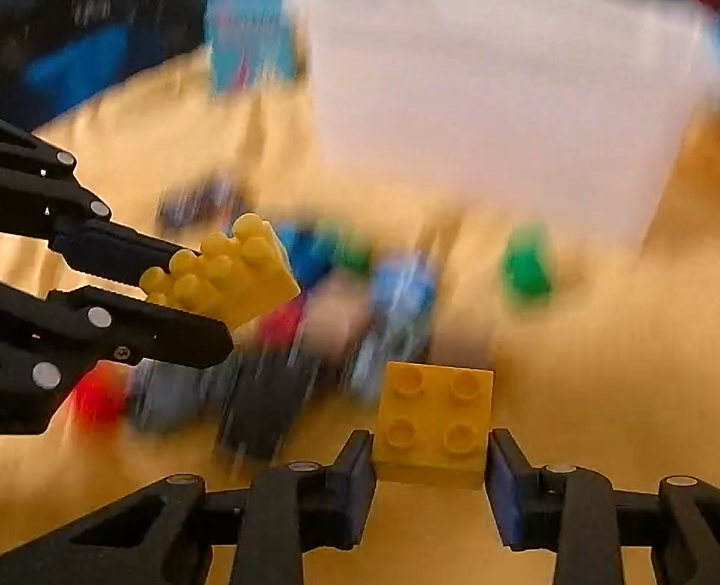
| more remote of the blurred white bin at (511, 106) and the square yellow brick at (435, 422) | blurred white bin |
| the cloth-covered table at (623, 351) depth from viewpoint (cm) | 25.6 |
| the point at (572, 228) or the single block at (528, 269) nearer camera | single block at (528, 269) |
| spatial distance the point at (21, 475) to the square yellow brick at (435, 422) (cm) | 21.7 |
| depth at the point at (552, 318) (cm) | 27.8 |
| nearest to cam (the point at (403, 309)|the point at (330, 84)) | point at (403, 309) |
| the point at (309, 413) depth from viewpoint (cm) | 24.8 |
